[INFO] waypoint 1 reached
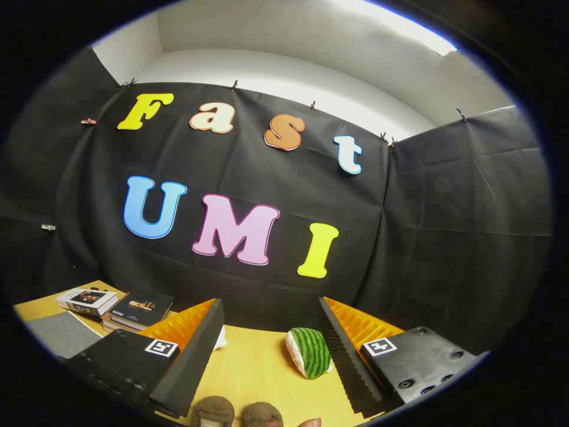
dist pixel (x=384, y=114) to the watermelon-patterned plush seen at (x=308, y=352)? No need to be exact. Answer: 1.89 metres.
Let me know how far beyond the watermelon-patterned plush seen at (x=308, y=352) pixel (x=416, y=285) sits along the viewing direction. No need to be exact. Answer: 0.31 metres.
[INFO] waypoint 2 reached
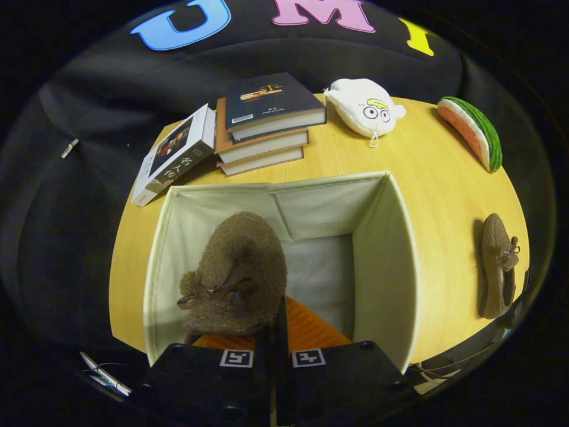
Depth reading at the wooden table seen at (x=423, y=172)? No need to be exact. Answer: 0.32 metres.
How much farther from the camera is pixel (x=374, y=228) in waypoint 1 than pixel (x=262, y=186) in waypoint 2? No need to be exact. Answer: 0.92 metres.
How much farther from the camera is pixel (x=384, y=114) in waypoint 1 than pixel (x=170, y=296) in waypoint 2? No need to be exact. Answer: 1.20 metres.
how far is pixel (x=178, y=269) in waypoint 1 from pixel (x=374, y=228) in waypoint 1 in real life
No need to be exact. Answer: 1.08 metres.
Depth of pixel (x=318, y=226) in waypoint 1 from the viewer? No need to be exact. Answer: 0.96 metres.
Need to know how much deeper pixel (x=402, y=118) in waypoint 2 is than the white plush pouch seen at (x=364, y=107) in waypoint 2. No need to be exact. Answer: 0.09 metres.
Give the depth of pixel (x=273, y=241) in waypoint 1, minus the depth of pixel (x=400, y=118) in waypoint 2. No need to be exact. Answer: 0.49 metres.
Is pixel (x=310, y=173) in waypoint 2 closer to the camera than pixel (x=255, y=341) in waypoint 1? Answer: Yep.
